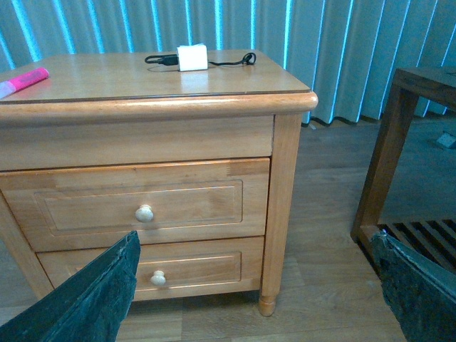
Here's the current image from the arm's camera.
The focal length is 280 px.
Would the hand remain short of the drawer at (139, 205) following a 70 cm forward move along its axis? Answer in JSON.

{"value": false}

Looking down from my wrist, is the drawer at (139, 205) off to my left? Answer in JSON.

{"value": true}

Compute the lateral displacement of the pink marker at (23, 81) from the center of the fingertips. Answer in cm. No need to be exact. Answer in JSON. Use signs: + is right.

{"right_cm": -29}

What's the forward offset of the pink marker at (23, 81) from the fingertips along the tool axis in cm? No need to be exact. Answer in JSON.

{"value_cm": 31}

